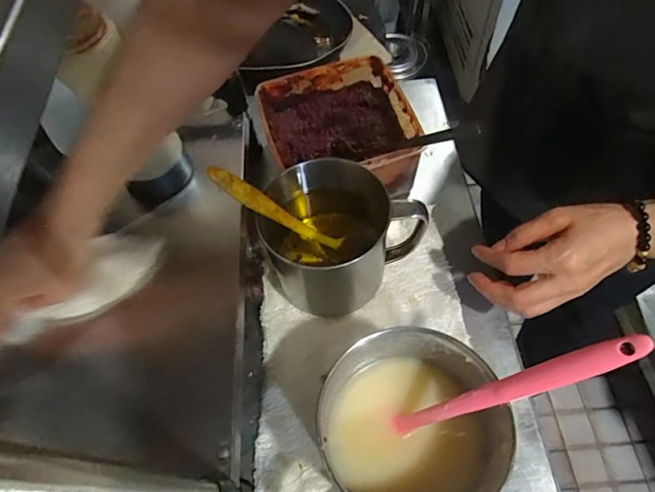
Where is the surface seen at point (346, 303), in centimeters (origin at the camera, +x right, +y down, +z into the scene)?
(1.7, 5.4, 42.1)

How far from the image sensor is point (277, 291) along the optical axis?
1.480 feet

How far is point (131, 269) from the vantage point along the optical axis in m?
0.394

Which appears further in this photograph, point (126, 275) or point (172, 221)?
point (172, 221)

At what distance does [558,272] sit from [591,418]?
0.902 meters

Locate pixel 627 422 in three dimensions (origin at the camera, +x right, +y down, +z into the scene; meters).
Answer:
(0.683, 0.401, 1.028)

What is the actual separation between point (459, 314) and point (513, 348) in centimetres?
5.6

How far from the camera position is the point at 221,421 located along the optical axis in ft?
1.155

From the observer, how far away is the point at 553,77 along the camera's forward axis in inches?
18.09

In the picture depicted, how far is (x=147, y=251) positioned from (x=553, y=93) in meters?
0.436

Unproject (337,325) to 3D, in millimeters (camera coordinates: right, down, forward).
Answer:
(9, 77, 436)

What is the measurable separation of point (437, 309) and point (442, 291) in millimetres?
21

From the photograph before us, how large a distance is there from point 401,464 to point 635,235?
249 mm

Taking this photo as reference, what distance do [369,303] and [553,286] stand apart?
0.164 meters

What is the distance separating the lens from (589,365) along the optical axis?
0.248 m

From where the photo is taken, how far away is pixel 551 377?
0.857ft

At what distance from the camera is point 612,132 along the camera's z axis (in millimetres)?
438

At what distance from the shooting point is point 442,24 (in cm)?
143.9

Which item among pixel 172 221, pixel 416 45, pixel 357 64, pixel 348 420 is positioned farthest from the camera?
pixel 416 45

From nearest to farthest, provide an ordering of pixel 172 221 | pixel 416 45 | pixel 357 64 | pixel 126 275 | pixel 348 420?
pixel 348 420, pixel 126 275, pixel 172 221, pixel 357 64, pixel 416 45

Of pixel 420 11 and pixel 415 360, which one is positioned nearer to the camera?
pixel 415 360

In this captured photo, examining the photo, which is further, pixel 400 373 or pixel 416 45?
pixel 416 45

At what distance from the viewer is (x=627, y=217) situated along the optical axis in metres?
0.349
